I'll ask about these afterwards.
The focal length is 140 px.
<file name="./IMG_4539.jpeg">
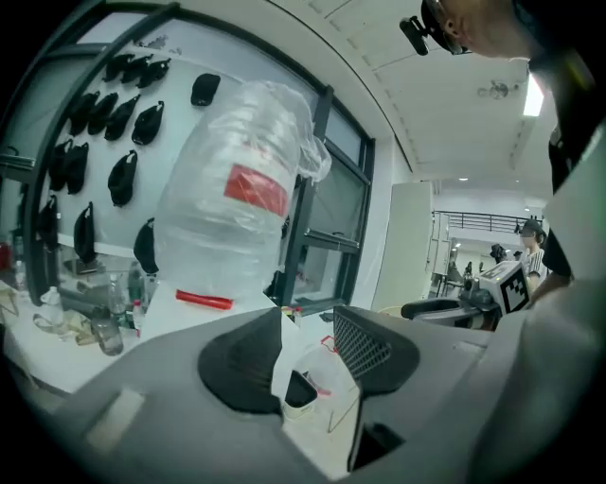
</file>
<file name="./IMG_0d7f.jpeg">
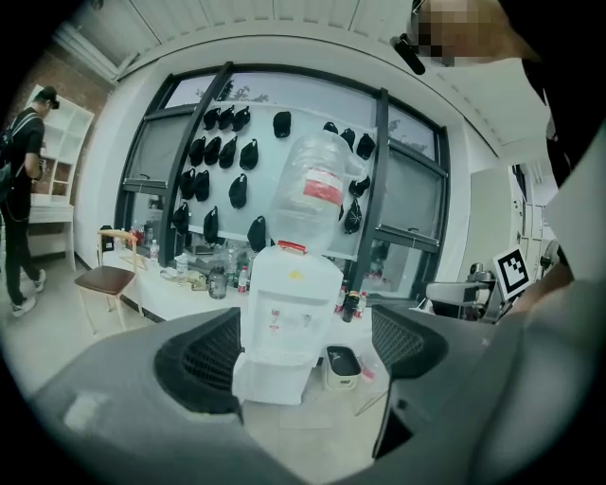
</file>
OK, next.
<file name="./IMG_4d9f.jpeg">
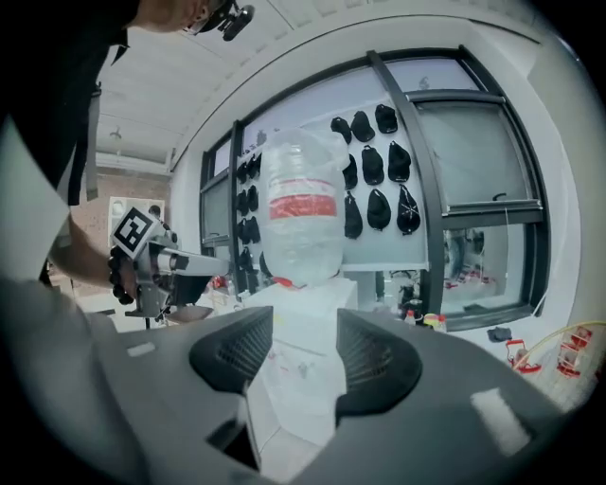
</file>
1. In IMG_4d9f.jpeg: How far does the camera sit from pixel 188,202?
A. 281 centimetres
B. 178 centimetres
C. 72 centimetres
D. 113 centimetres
B.
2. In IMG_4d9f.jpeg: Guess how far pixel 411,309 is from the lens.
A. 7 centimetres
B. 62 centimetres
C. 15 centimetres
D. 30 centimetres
B.
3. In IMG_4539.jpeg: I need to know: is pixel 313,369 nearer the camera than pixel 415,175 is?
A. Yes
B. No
A.
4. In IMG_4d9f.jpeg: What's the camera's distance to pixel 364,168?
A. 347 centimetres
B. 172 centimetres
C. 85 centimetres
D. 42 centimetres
C.
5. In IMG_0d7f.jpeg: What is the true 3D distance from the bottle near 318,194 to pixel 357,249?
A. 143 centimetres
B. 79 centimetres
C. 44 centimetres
B.
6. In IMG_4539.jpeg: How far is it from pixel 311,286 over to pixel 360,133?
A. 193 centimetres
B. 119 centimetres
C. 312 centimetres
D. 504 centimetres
A.
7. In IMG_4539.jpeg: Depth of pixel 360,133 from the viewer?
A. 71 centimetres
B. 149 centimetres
B.
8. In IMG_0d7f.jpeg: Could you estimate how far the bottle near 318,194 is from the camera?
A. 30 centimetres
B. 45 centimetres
B.
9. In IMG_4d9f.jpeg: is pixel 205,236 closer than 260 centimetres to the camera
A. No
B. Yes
B.
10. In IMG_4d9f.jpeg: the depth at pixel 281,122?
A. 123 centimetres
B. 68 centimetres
A.
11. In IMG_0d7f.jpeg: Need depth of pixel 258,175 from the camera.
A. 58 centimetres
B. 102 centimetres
B.
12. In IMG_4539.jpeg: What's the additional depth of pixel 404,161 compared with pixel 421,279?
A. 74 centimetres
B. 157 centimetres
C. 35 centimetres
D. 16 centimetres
A.
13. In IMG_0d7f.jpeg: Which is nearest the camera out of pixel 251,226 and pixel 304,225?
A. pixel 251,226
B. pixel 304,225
B.
